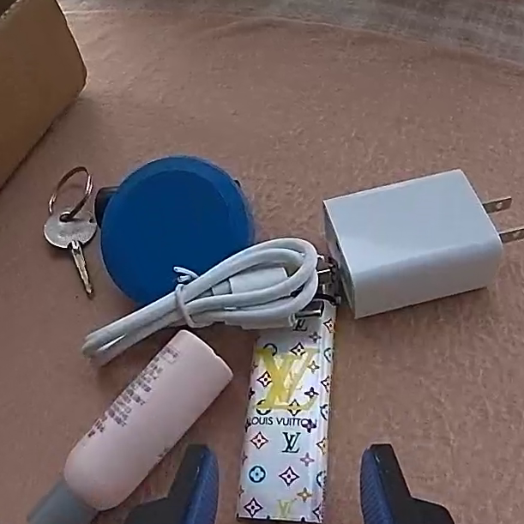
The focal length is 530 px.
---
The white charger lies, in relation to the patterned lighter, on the right side of it in the image.
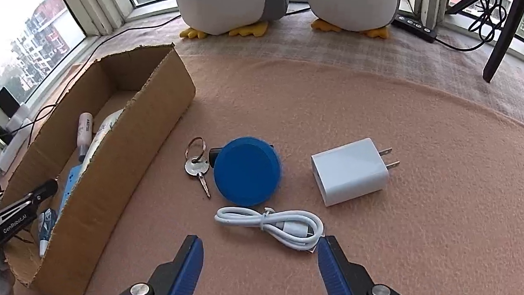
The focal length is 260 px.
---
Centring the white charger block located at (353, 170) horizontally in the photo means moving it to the left.
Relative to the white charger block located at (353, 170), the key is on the left in the image.
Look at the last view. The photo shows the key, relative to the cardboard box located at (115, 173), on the right.
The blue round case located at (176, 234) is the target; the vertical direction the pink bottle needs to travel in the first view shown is up.
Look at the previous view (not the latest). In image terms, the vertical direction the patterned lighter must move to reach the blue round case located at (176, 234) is up.
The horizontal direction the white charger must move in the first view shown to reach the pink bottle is left.
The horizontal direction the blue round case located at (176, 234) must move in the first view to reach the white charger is right.
